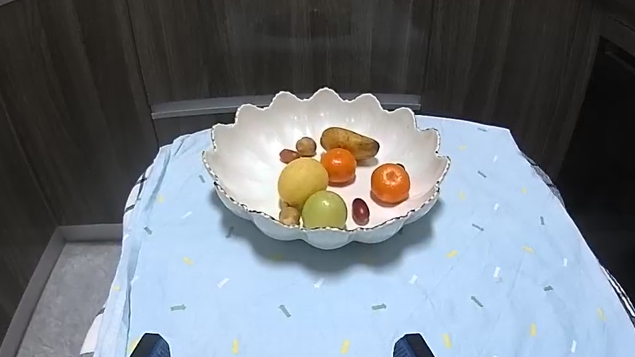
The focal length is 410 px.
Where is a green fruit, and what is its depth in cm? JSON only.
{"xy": [325, 209], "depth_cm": 41.9}
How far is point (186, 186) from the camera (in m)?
0.52
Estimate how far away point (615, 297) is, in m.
0.34
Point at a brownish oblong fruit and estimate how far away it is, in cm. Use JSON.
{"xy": [350, 143], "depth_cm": 50.4}
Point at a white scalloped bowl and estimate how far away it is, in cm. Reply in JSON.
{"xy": [250, 155], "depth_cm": 53.0}
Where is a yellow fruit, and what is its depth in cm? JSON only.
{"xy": [303, 180], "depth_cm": 44.3}
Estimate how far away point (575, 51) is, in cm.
68.2
